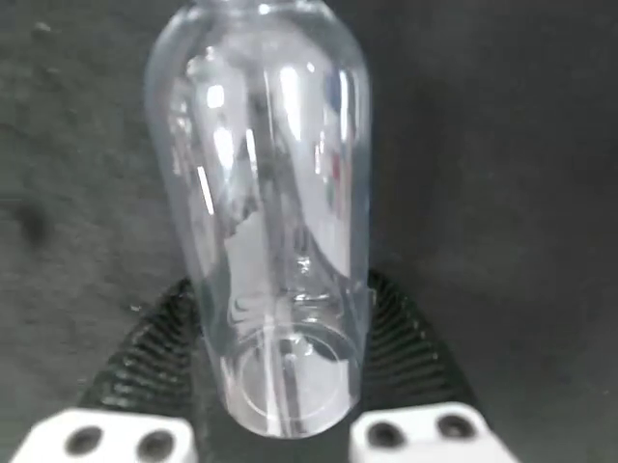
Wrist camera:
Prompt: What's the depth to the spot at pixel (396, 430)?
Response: around 7.9 cm

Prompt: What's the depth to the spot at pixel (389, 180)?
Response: around 12.5 cm

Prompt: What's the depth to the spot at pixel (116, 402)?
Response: around 8.6 cm

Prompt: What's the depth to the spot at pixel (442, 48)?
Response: around 11.0 cm

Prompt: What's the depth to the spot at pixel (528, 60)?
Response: around 11.0 cm

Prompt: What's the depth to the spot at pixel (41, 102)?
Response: around 11.6 cm

